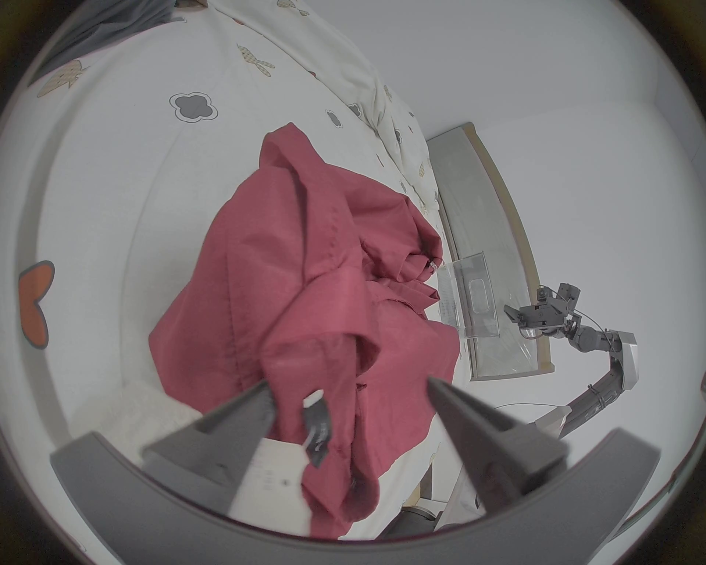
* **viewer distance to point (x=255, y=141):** 6 inches
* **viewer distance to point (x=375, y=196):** 7 inches
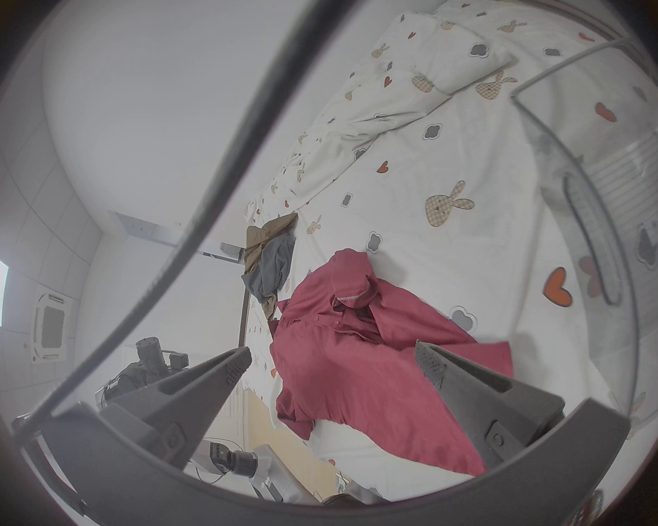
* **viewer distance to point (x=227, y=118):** 32 inches
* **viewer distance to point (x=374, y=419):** 10 inches
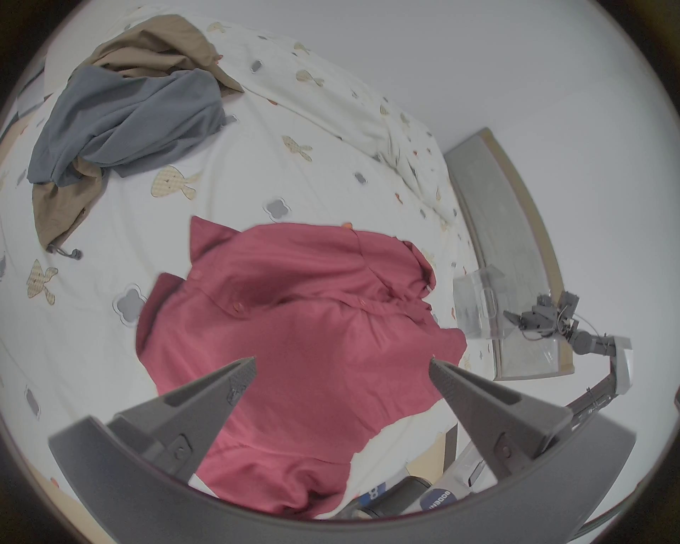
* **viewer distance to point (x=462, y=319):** 20 inches
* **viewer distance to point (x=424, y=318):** 15 inches
